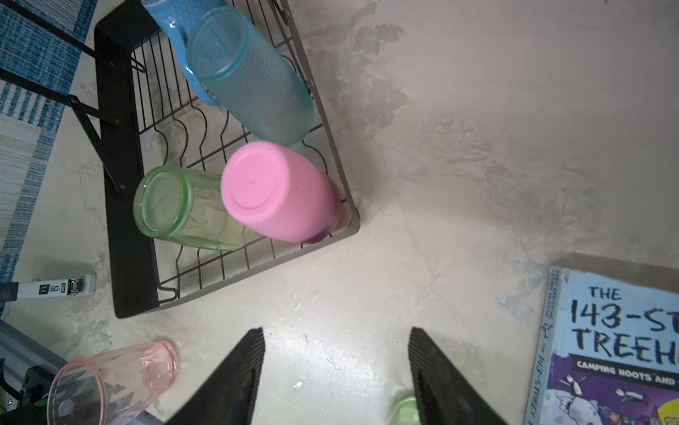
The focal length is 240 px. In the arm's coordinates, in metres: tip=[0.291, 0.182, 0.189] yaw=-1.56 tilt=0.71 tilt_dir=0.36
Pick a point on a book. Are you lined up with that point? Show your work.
Book: at (604, 378)
Where the gripper would land if lowered straight down: (381, 292)
Offset right in the image ≈ 0.172 m
Offset up in the image ≈ -0.050 m
Image right, in the arm's axes = (cos(yaw), sin(yaw)) = (cos(-1.56), sin(-1.56)) = (0.011, -1.000)
Image up, in the arm's axes = (-sin(yaw), cos(yaw)) = (1.000, 0.011)
Move = offset right × image right + offset up × image up = 0.172 × (0.011, -1.000) + (-0.050) × (1.000, 0.011) = (-0.048, -0.173) m
New position = tip + move = (0.291, 0.182) + (-0.048, -0.173) = (0.243, 0.009) m
Length of the move = √((-0.048)² + (-0.173)²) = 0.180 m
Lined up (within 0.02 m)? 0.180 ≥ 0.02, so no
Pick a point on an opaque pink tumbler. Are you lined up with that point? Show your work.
Opaque pink tumbler: at (281, 198)
Where the gripper would land if lowered straight down: (381, 292)
Offset right in the image ≈ -0.057 m
Offset up in the image ≈ 0.073 m
Image right, in the arm's axes = (cos(yaw), sin(yaw)) = (cos(-1.56), sin(-1.56)) = (0.011, -1.000)
Image up, in the arm's axes = (-sin(yaw), cos(yaw)) = (1.000, 0.011)
Move = offset right × image right + offset up × image up = -0.057 × (0.011, -1.000) + 0.073 × (1.000, 0.011) = (0.072, 0.058) m
New position = tip + move = (0.291, 0.182) + (0.072, 0.058) = (0.363, 0.240) m
Length of the move = √(0.072² + 0.058²) = 0.092 m
Lined up (within 0.02 m)? 0.092 ≥ 0.02, so no
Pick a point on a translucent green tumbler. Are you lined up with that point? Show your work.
Translucent green tumbler: at (180, 211)
Where the gripper would land if lowered straight down: (381, 292)
Offset right in the image ≈ -0.164 m
Offset up in the image ≈ 0.070 m
Image right, in the arm's axes = (cos(yaw), sin(yaw)) = (cos(-1.56), sin(-1.56)) = (0.011, -1.000)
Image up, in the arm's axes = (-sin(yaw), cos(yaw)) = (1.000, 0.011)
Move = offset right × image right + offset up × image up = -0.164 × (0.011, -1.000) + 0.070 × (1.000, 0.011) = (0.068, 0.165) m
New position = tip + move = (0.291, 0.182) + (0.068, 0.165) = (0.359, 0.347) m
Length of the move = √(0.068² + 0.165²) = 0.178 m
Lined up (within 0.02 m)? 0.178 ≥ 0.02, so no
